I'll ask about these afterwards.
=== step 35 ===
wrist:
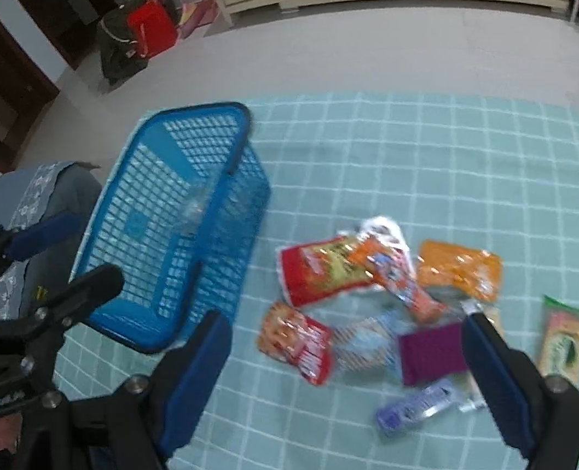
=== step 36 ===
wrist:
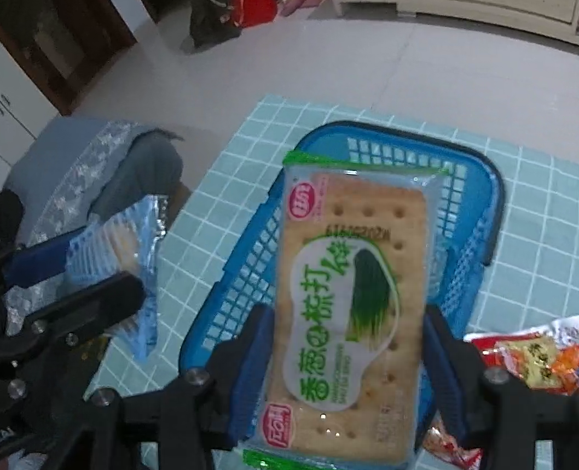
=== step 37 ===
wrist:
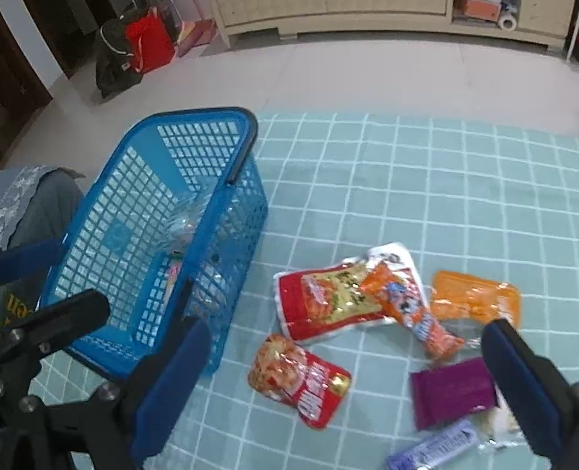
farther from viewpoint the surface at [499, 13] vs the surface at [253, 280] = surface at [499, 13]
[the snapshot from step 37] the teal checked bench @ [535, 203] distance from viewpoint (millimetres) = 300
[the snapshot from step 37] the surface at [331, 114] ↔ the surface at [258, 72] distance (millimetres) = 1037
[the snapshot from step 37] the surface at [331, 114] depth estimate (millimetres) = 442
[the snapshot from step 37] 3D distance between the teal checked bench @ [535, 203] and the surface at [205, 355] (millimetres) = 367
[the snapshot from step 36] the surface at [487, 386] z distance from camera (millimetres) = 62
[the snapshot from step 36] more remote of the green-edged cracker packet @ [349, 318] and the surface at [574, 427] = green-edged cracker packet @ [349, 318]
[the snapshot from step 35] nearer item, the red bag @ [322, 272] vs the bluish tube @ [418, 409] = bluish tube
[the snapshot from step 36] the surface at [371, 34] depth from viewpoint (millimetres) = 1193
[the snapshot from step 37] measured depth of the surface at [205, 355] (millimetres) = 102
